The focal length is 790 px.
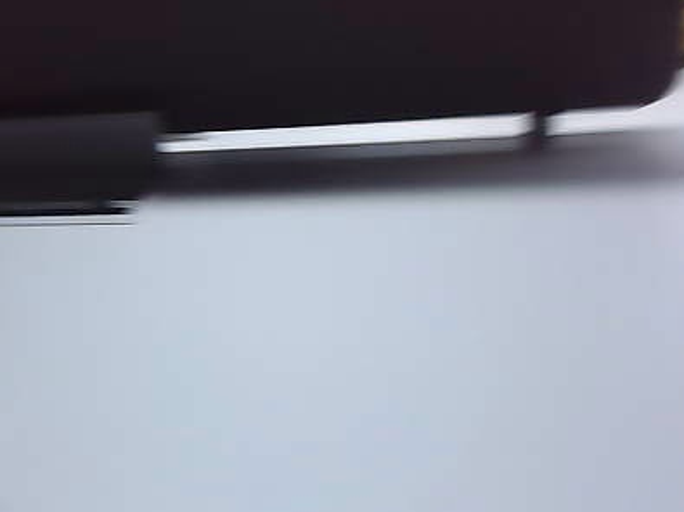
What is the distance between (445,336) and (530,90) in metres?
0.28

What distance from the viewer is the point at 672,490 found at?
1.014 ft

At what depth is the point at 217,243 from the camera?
552 mm

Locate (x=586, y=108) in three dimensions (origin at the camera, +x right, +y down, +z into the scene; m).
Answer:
(0.183, -0.111, 0.621)

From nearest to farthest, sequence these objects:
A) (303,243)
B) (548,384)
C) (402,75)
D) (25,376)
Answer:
1. (548,384)
2. (25,376)
3. (303,243)
4. (402,75)

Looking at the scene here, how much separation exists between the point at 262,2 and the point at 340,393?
36.1 centimetres

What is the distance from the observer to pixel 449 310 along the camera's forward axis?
1.451 feet

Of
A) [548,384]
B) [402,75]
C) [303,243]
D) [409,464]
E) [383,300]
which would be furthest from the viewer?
[402,75]

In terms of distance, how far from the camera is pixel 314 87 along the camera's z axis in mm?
646

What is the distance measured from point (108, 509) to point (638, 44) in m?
0.48

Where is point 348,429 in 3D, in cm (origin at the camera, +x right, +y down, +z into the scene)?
(0.3, 7.9, 35.7)

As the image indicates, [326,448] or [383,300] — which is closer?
[326,448]

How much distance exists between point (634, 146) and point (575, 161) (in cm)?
5.4

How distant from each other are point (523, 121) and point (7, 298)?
0.45 meters

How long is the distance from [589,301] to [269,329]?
175mm

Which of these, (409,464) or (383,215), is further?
(383,215)

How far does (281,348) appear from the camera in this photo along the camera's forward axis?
0.42 m

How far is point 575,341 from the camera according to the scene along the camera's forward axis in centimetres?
40.5

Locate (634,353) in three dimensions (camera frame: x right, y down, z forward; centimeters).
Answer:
(14.0, 4.8, 39.2)

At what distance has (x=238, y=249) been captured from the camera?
54.0 centimetres

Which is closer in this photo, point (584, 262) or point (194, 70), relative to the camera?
point (584, 262)

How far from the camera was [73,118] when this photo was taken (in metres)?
0.67

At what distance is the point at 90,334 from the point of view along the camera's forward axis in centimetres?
45.3
